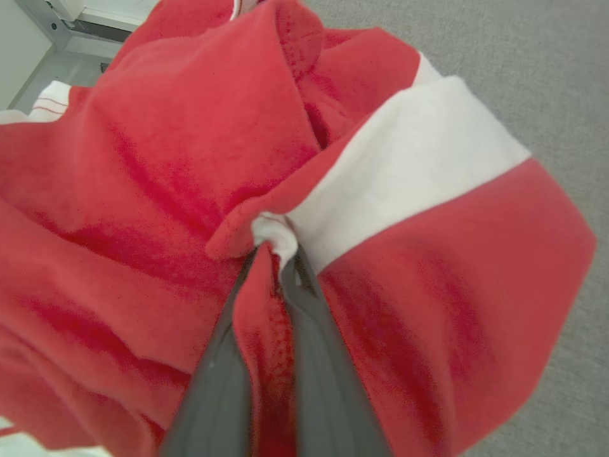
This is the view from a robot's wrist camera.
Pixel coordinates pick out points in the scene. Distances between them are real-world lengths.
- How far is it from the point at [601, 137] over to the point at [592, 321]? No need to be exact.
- 10 cm
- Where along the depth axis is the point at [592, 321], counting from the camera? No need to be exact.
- 14 cm
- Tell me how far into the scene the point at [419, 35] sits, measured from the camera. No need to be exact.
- 20 cm
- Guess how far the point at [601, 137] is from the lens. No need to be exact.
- 17 cm
